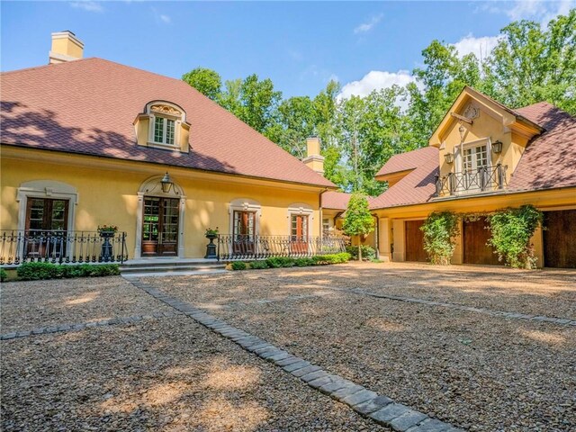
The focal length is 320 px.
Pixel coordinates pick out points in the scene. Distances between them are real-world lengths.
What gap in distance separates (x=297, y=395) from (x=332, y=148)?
30.2 metres

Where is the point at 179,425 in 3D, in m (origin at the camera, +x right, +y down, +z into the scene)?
(-0.70, 1.35, 2.04)

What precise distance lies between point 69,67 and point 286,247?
41.0ft

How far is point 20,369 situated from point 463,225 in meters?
16.1

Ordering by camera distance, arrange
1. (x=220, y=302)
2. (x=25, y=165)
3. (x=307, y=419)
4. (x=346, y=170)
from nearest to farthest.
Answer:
(x=307, y=419)
(x=220, y=302)
(x=25, y=165)
(x=346, y=170)

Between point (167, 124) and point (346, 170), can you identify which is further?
point (346, 170)

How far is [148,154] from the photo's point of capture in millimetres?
11711

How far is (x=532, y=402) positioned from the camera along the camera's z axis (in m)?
2.27

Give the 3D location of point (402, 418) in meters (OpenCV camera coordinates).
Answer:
(0.75, 1.32, 2.05)

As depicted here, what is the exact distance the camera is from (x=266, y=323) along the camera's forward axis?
4.35 metres

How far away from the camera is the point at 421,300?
5.91 metres

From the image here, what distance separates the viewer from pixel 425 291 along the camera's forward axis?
22.8 ft

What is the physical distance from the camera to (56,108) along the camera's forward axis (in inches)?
456

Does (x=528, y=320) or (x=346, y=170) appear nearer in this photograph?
(x=528, y=320)

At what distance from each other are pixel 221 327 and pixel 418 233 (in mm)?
15109

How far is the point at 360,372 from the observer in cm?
280

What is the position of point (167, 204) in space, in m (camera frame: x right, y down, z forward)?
(-4.69, -0.44, 12.31)

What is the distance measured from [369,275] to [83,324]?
25.9 ft

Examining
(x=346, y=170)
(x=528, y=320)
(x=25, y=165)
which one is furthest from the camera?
(x=346, y=170)

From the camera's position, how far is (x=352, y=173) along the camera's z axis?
3161cm

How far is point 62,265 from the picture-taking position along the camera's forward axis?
884 cm

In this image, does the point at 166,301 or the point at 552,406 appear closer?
the point at 552,406

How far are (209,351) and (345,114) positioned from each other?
3323 cm
